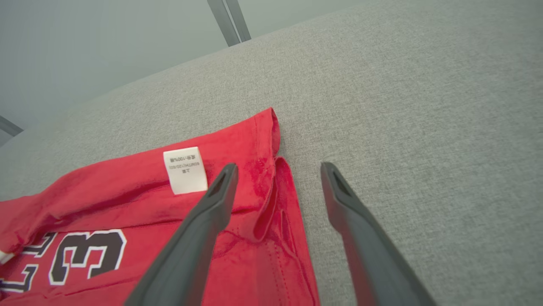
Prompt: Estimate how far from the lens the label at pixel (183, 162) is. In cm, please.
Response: Estimated at 14.4 cm.

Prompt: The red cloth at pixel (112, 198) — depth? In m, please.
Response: It's roughly 0.168 m from the lens.

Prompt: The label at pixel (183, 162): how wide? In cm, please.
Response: About 2.6 cm.

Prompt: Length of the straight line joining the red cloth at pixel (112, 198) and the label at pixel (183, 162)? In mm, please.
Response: Around 80 mm.

